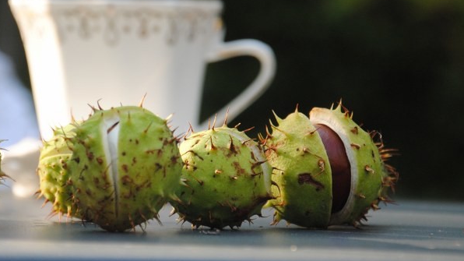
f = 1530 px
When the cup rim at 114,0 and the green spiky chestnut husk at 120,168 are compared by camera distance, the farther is the cup rim.
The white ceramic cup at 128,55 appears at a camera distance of 26.4 inches.
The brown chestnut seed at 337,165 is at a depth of 20.6 inches.
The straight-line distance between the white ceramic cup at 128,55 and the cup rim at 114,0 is 1.1 inches.
